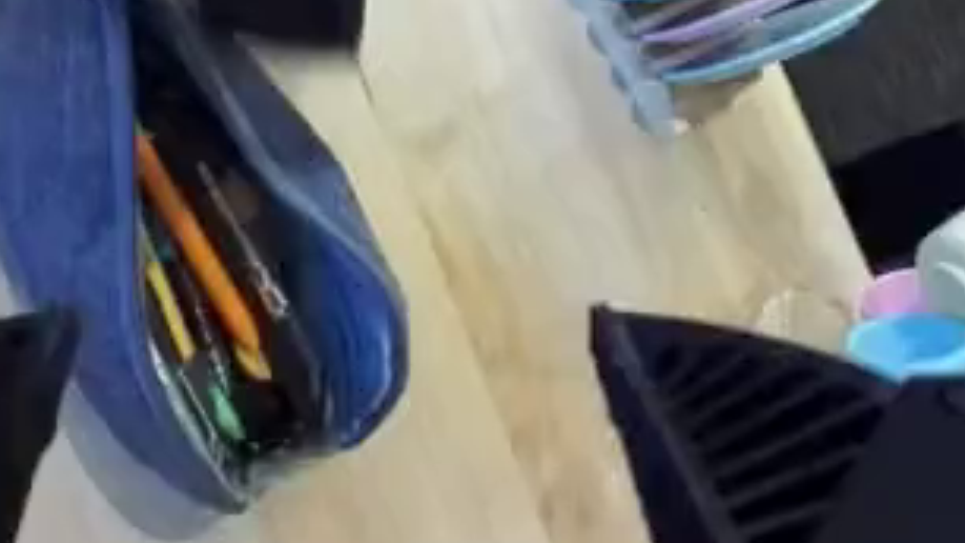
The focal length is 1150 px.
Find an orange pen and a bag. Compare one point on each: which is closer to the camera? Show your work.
Orange pen: at (171, 206), depth ≈ 43.7 cm
Bag: at (108, 93), depth ≈ 38.4 cm
Comparison: 38.4 < 43.7
Answer: bag
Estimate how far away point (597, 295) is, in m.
0.598
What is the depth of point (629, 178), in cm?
63.2
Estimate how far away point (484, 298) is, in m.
0.560
